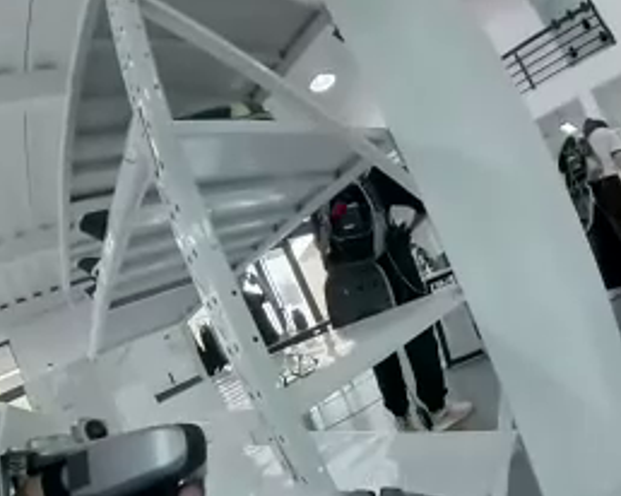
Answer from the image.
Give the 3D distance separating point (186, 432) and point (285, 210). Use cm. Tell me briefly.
Straight-line distance, point (186, 432) to point (285, 210): 103.4 centimetres.
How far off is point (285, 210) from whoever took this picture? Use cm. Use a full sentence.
Point (285, 210) lies at roughly 119.4 centimetres from the camera.
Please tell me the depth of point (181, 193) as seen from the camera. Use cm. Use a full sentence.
Seen from the camera, point (181, 193) lies at a depth of 45.9 centimetres.
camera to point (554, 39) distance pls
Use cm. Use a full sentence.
The z-distance from the camera to point (554, 39) is 453.1 centimetres.
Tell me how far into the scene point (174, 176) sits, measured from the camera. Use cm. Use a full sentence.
In camera coordinates, point (174, 176) has a depth of 46.3 centimetres.
